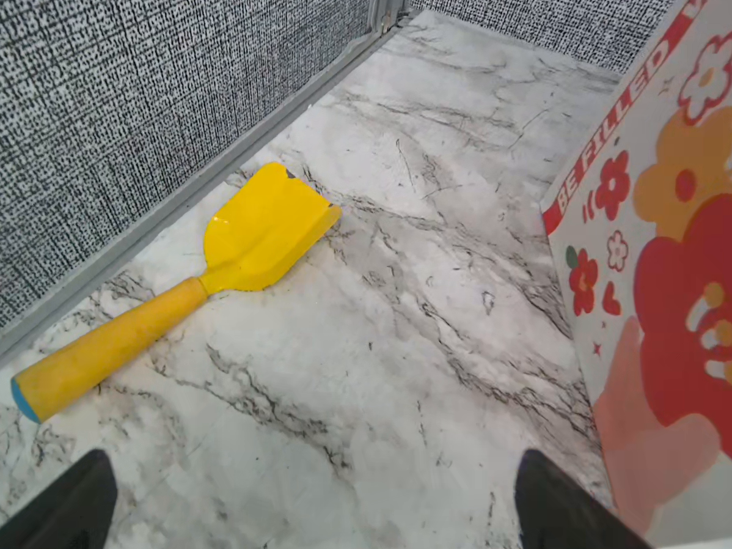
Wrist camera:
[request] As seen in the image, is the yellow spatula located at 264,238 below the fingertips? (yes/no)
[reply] No.
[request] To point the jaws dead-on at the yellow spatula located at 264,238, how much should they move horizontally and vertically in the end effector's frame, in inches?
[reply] Left 1.1 inches and down 1.3 inches.
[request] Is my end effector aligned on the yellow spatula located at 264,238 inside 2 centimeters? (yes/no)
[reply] No.
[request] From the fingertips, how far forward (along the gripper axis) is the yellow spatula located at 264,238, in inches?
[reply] 7.2 inches.
